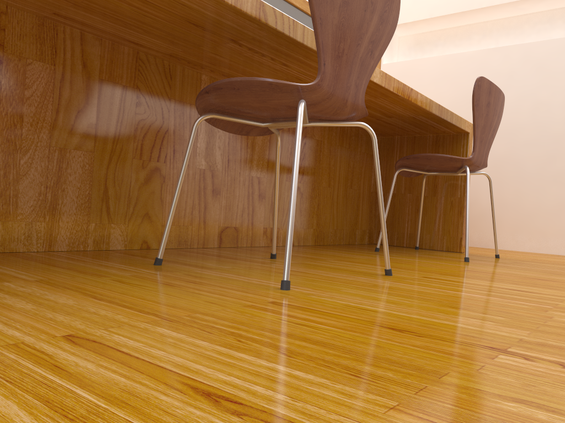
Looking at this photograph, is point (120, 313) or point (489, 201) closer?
point (120, 313)

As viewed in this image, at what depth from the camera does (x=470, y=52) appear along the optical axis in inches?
119

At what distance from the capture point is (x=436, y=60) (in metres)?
3.16

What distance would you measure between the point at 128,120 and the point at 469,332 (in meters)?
1.07

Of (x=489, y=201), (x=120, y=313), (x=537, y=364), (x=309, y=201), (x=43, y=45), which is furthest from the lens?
(x=489, y=201)

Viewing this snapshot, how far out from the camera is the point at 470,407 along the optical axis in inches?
14.4

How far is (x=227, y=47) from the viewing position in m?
1.28

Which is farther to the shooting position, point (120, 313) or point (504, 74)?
point (504, 74)

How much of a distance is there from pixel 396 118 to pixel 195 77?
2.98 ft

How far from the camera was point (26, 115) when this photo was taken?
3.75ft

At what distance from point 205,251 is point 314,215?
73cm

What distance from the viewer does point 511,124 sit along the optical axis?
2.87 m

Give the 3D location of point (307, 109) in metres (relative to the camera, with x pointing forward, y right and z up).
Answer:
(1.03, 0.05, 0.21)

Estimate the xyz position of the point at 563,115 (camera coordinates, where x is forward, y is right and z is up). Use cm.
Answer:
(270, 155, 53)

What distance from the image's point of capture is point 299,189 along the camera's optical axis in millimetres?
2003

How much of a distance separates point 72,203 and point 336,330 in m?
0.90

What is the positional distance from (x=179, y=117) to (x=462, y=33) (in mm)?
2518

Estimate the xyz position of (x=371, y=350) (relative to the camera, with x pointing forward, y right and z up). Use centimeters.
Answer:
(50, 9, -14)

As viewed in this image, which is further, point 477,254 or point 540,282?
point 477,254

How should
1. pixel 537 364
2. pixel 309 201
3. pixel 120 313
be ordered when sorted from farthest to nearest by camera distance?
pixel 309 201, pixel 120 313, pixel 537 364

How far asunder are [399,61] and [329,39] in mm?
2804

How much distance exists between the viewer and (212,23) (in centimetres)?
113

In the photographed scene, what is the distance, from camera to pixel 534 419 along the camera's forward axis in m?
0.35
